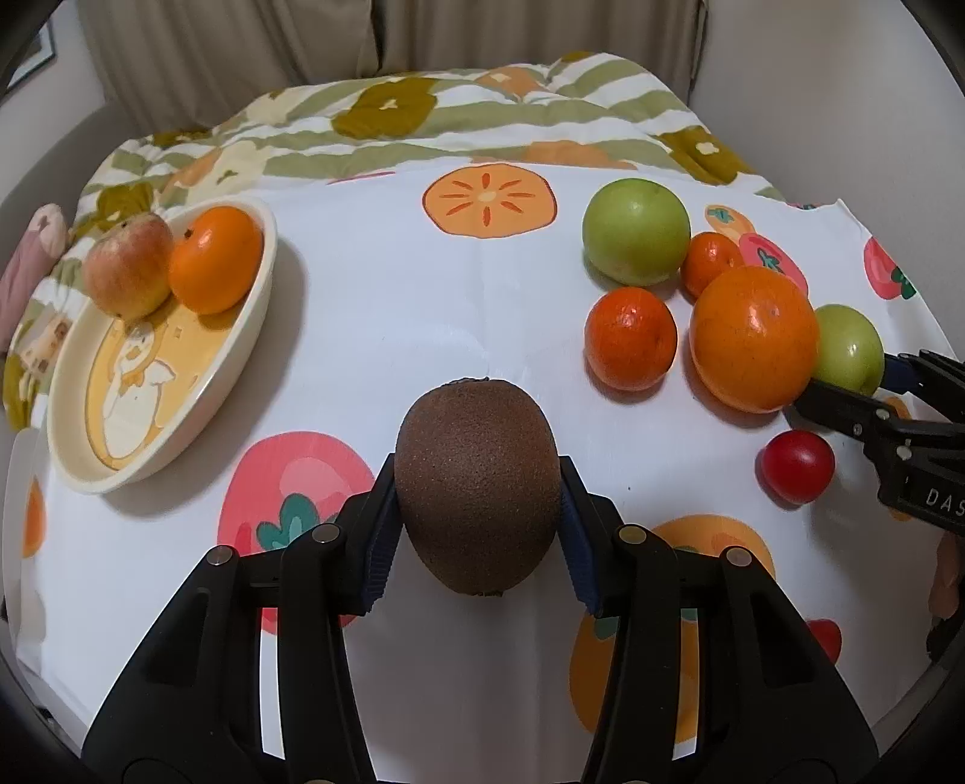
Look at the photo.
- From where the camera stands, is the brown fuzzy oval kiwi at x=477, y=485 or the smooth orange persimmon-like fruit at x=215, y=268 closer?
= brown fuzzy oval kiwi
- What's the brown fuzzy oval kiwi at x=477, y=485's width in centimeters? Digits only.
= 4.5
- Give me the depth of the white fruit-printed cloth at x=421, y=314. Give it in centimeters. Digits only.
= 16.8
